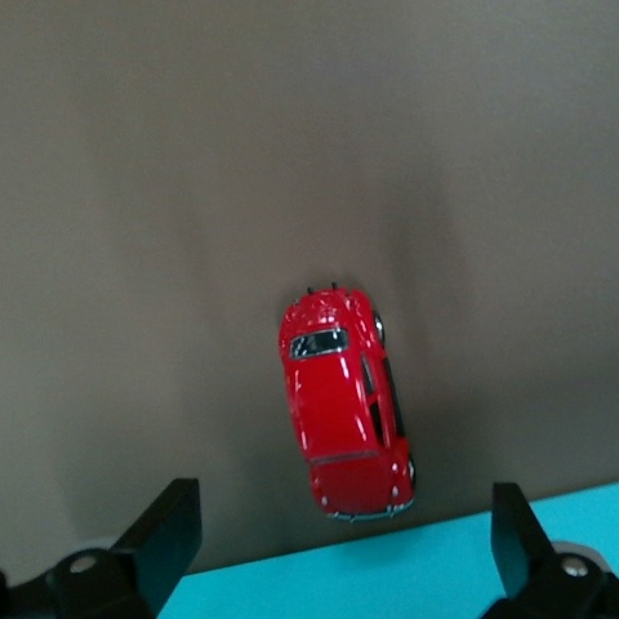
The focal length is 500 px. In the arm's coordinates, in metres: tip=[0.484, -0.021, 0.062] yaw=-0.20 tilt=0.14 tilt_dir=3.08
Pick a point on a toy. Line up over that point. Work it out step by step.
Toy: at (344, 409)
Going straight down, the gripper lands at: (367, 450)
Offset right in the picture ≈ -0.009 m
Offset up in the picture ≈ 0.018 m
Picture right, in the arm's axes = (cos(yaw), sin(yaw)) = (cos(-0.20), sin(-0.20)) = (0.980, -0.199)
Picture up, in the arm's axes = (-sin(yaw), cos(yaw)) = (0.199, 0.980)
Move = offset right × picture right + offset up × picture up = -0.009 × (0.980, -0.199) + 0.018 × (0.199, 0.980) = (-0.005, 0.019) m
New position = tip + move = (0.484, -0.021) + (-0.005, 0.019) = (0.479, -0.002) m
Length of the move = √((-0.005)² + 0.019²) = 0.01965 m
Lined up already (within 0.02 m)? 0.01965 < 0.02, so yes
